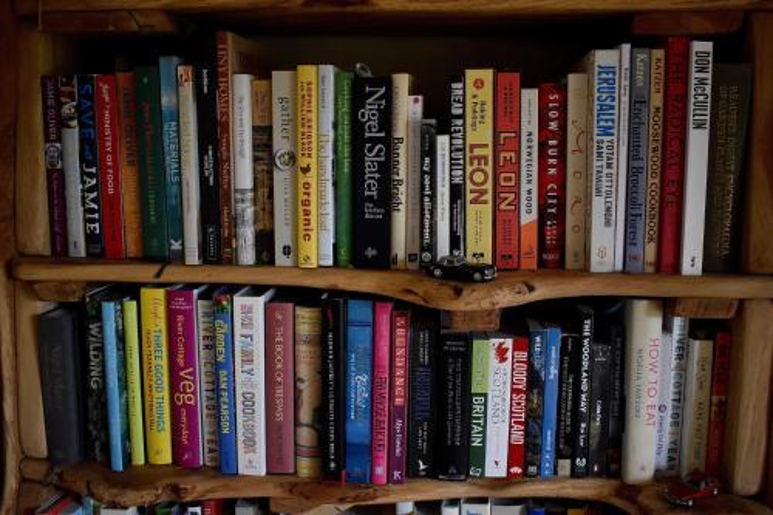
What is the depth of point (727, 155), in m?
0.96
